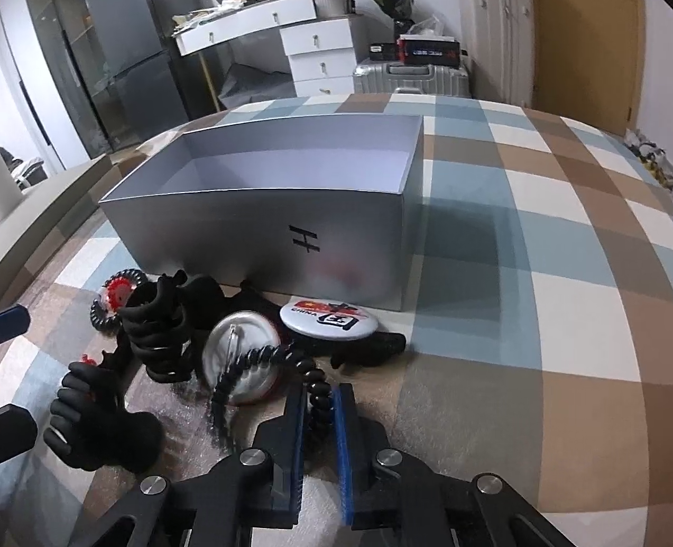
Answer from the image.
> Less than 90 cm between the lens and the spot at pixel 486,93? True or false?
false
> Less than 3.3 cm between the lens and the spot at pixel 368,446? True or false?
false
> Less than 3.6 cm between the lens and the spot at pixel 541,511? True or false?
false
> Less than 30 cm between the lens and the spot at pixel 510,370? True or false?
true
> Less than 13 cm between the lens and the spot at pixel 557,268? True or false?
false
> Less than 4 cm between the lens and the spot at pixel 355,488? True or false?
false
